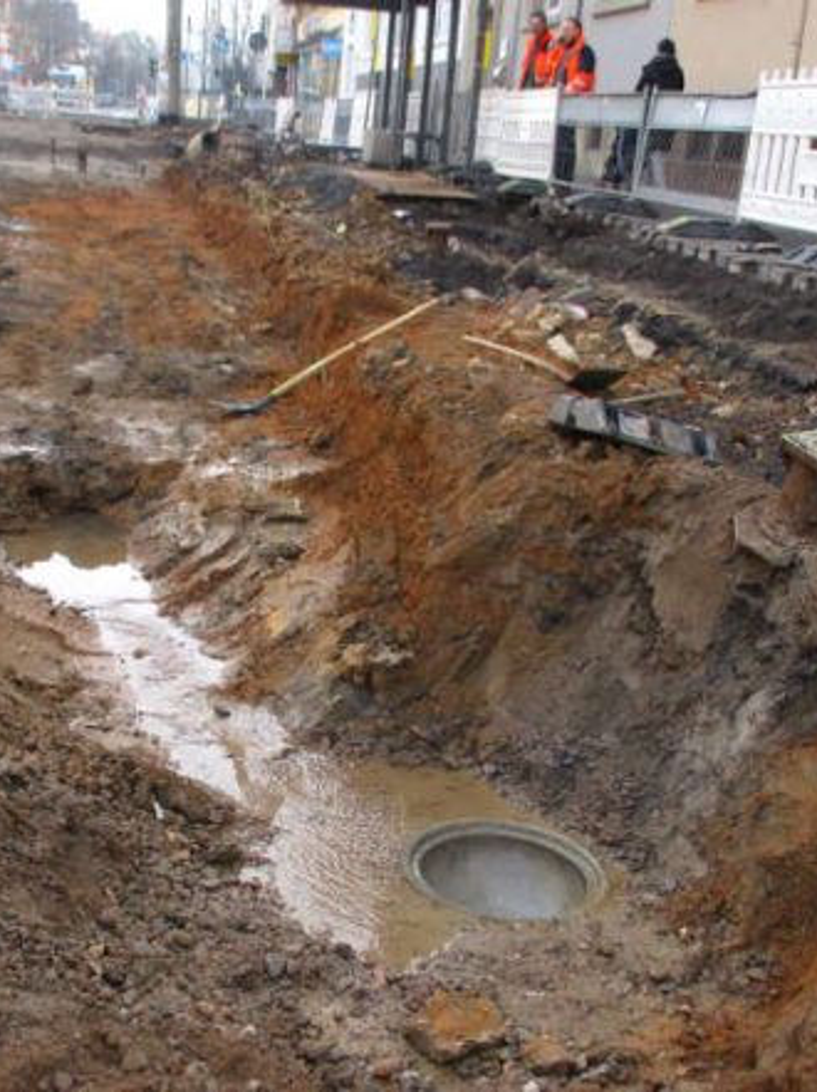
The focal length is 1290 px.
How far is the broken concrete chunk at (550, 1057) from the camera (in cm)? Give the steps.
Endpoints: (521, 1055), (579, 1055)
True size ≈ 18.2 cm
Size in pixels = 579 − 521 = 58 px
Distance from the camera = focal length × true size / size in pixels = 1290 × 18.2 / 58 = 404.8 cm
